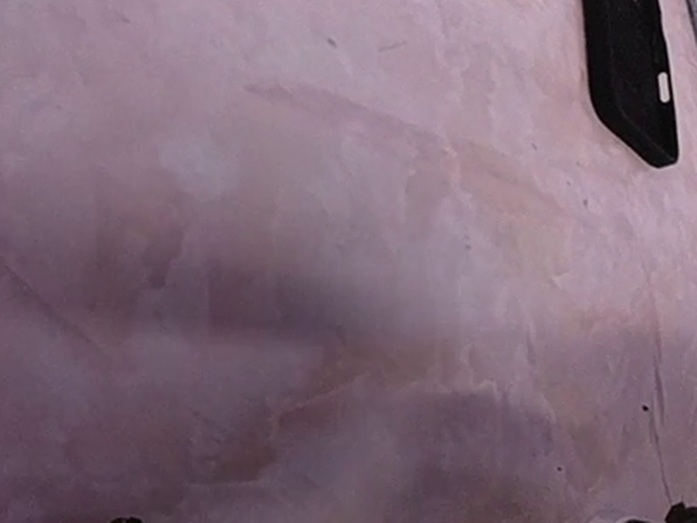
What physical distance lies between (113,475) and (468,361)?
0.101 metres

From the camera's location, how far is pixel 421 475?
0.149 metres

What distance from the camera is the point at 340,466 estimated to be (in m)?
0.134

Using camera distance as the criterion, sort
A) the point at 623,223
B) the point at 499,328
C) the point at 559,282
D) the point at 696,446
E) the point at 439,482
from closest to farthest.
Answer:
the point at 439,482, the point at 499,328, the point at 559,282, the point at 623,223, the point at 696,446

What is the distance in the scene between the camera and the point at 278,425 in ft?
0.411

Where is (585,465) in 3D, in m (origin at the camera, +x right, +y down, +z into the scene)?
(0.084, 0.074, 0.199)

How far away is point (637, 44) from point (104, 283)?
0.297 m

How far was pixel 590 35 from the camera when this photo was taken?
0.833 feet

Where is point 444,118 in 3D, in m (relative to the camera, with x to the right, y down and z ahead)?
(0.028, -0.043, 0.176)

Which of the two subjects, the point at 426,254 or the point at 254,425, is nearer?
the point at 254,425

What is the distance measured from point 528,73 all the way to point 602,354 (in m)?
0.111

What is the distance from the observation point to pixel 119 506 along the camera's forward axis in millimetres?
101

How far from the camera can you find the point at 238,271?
126 mm

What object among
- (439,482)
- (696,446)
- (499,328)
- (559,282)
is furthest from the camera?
(696,446)

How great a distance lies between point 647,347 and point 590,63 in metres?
0.130

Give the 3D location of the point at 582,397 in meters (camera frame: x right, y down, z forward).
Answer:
(0.083, 0.049, 0.203)

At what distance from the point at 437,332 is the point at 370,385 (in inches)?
1.08

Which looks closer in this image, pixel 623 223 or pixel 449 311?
pixel 449 311

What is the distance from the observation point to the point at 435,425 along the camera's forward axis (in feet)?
0.507

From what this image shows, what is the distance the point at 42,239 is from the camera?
10.0 cm

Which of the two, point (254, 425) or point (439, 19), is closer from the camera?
point (254, 425)

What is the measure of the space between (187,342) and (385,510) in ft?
0.210

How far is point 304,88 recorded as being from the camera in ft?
0.473
